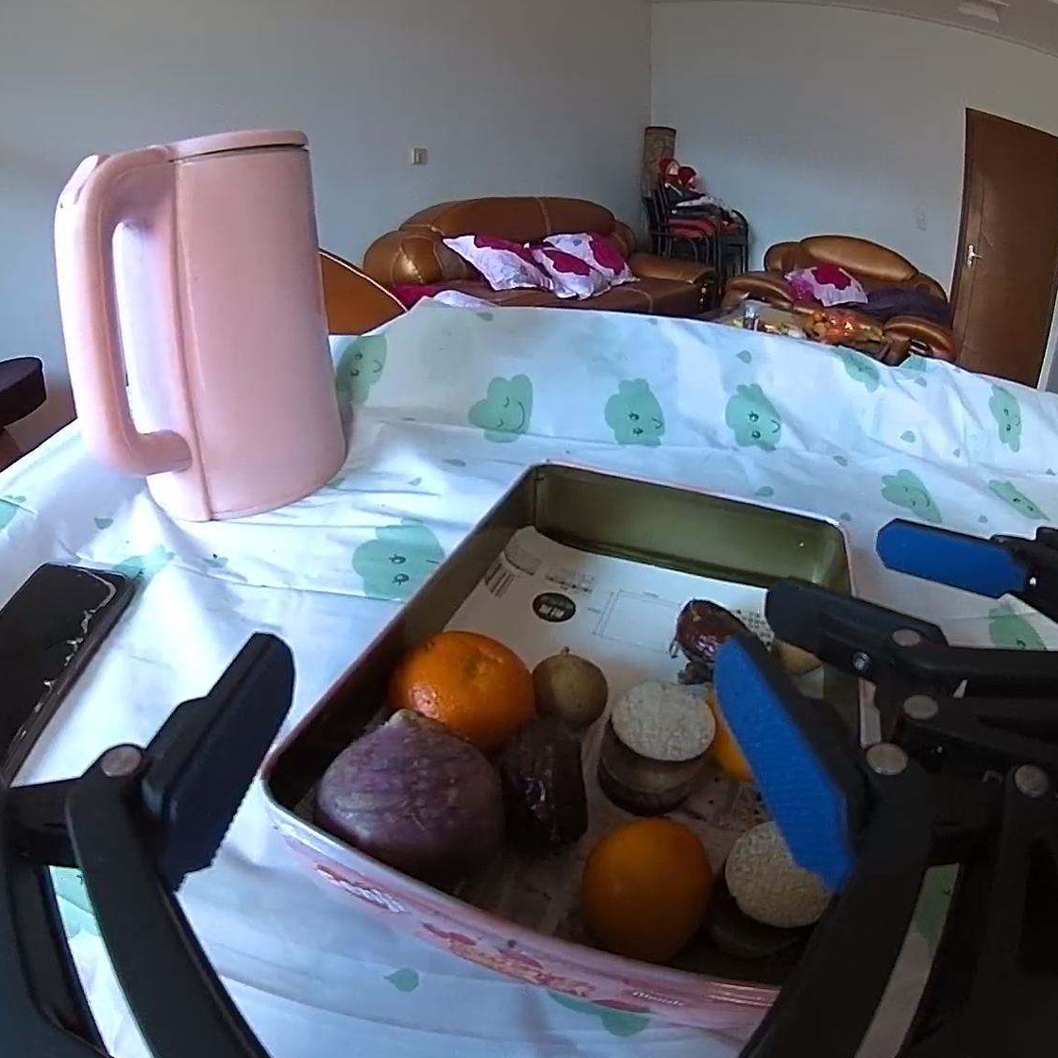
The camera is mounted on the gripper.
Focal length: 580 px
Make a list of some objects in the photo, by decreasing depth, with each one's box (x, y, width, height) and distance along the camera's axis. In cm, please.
1. brown leather sofa: [723, 235, 235, 129]; 308.4 cm
2. brown leather sofa: [363, 196, 354, 119]; 243.4 cm
3. pink electric kettle: [56, 131, 289, 389]; 25.3 cm
4. small brown round fruit: [532, 648, 77, 81]; 18.0 cm
5. orange fruit: [389, 631, 147, 123]; 16.5 cm
6. orange fruit: [709, 695, 44, 87]; 15.7 cm
7. purple root vegetable: [316, 711, 188, 174]; 11.8 cm
8. orange fruit: [581, 818, 132, 145]; 11.3 cm

